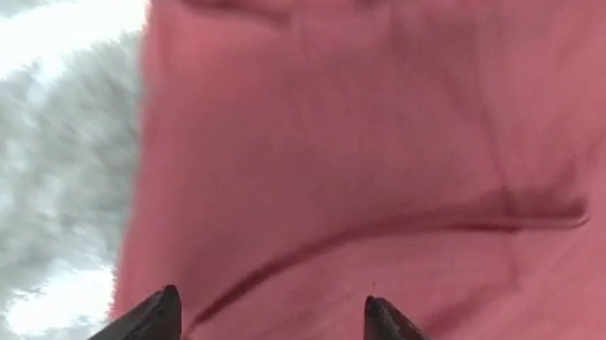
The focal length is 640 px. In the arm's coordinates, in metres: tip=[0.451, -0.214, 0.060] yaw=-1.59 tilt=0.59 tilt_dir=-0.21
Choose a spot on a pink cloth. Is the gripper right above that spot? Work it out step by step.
Pink cloth: at (486, 85)
Going straight down, the gripper lands at: (262, 264)
Gap right in the picture ≈ 0.063 m
Gap up in the picture ≈ 0.049 m
Picture right, in the arm's axes = (cos(yaw), sin(yaw)) = (cos(-1.59), sin(-1.59)) = (-0.019, -1.000)
Picture up, in the arm's axes = (-sin(yaw), cos(yaw)) = (1.000, -0.019)
Move = gap right × picture right + gap up × picture up = 0.063 × (-0.019, -1.000) + 0.049 × (1.000, -0.019) = (0.048, -0.064) m
New position = tip + move = (0.451, -0.214) + (0.048, -0.064) = (0.499, -0.278) m
Distance to move = √(0.048² + (-0.064)²) = 0.080 m
Lined up (within 0.02 m)? 0.080 ≥ 0.02, so no
